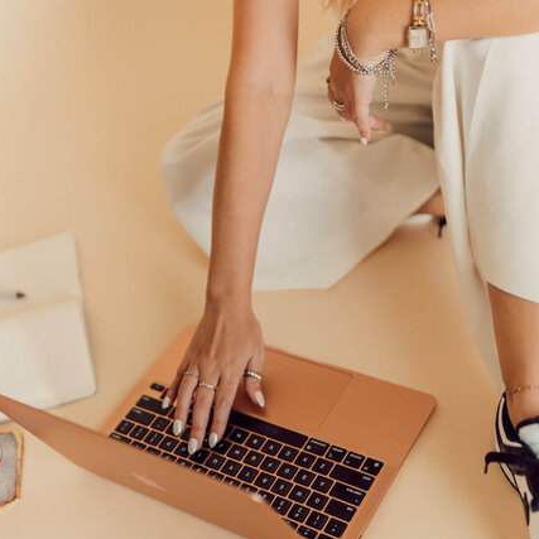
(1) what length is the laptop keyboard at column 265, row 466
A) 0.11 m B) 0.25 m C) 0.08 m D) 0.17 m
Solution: B
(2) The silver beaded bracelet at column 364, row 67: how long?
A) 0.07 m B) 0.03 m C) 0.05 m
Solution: A
